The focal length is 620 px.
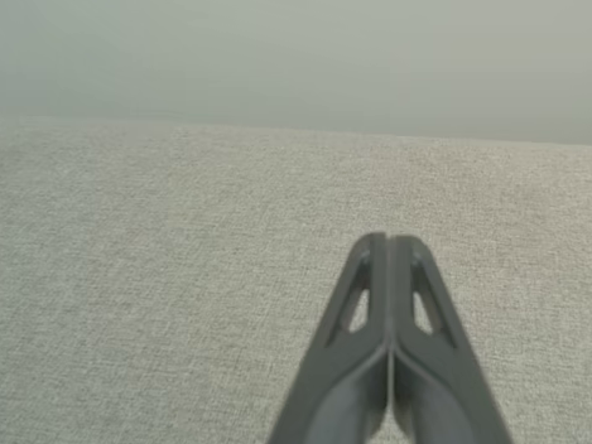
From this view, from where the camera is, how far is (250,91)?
72.4cm

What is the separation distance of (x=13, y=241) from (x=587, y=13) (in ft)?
1.728

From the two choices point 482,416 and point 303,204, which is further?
point 303,204

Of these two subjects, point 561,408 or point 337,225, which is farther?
point 337,225

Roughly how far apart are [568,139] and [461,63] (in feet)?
0.475

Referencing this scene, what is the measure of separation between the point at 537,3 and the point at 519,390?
17.83 inches

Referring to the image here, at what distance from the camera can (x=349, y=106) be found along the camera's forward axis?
696 millimetres

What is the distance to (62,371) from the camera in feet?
0.918

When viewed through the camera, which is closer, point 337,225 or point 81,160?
point 337,225

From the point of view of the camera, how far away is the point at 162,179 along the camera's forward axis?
410 mm

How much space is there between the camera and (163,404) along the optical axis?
261 mm

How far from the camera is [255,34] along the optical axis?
0.680 metres

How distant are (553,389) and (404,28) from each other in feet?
1.525

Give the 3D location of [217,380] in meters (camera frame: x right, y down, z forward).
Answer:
(-0.032, 0.066, 0.267)

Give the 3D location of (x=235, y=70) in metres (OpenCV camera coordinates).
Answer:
(-0.070, -0.174, 0.714)

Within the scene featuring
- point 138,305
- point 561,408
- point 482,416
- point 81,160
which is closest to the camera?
point 482,416

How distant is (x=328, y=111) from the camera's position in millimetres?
708

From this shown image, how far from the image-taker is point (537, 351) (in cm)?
26.3

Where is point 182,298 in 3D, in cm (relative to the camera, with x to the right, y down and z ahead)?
(-5.5, 3.7, 31.0)

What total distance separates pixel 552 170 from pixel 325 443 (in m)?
0.381

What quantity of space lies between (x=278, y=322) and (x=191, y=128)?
9.75 inches

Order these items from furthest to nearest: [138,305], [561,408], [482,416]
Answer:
[138,305] → [561,408] → [482,416]

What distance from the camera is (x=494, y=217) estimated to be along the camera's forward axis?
35.1cm
